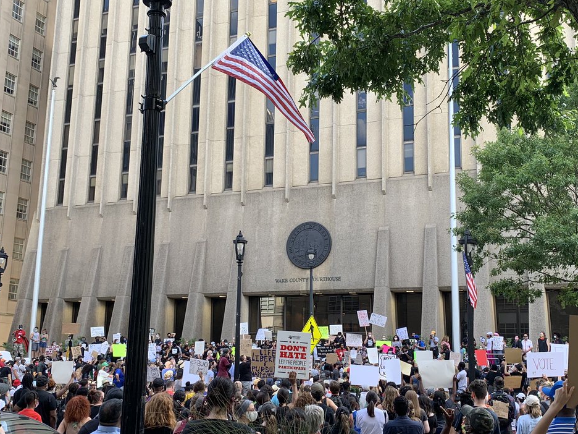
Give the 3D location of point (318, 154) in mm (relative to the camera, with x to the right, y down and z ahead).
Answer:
(1811, -3740, 38920)

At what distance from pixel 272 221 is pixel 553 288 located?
16.2m

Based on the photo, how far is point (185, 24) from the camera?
4411cm

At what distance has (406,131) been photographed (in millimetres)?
37381

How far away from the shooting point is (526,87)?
30.0ft

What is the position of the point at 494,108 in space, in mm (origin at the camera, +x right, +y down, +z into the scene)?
(3172, -1669, 9887)

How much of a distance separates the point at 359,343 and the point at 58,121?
3305cm

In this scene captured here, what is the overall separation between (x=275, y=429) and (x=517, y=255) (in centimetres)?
1897

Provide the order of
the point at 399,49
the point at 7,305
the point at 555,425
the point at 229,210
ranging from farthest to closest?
the point at 7,305 > the point at 229,210 > the point at 399,49 > the point at 555,425

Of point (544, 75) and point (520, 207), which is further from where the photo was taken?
point (544, 75)

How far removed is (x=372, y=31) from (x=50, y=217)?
40.7 m

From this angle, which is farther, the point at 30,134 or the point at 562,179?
the point at 30,134

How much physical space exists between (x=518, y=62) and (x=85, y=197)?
39888 mm

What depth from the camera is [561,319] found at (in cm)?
3414

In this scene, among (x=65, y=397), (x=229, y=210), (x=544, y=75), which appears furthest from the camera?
(x=229, y=210)

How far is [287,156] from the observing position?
39183 millimetres

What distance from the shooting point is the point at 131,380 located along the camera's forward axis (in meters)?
5.13

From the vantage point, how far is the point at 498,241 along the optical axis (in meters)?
23.3

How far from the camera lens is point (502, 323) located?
3514 centimetres

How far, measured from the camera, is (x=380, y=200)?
36.7 meters

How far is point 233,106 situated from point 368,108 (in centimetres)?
925

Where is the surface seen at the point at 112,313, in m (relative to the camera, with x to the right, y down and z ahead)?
(-11.56, 6.28, 42.40)

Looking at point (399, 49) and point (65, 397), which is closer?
point (399, 49)
